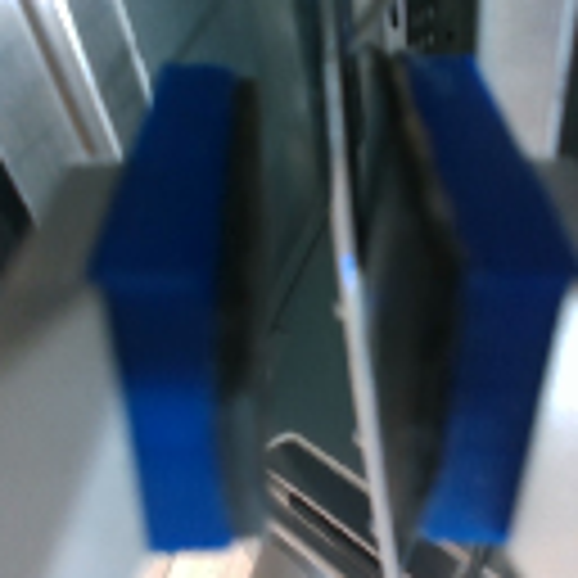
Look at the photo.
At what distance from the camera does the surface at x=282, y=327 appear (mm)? Roughly 198 mm from the viewpoint.
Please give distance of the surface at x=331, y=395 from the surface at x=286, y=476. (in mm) Roughly 25 mm.
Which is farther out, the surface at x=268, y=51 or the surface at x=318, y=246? The surface at x=318, y=246, by depth.
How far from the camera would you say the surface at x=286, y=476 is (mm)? Somewhere near 183 mm.
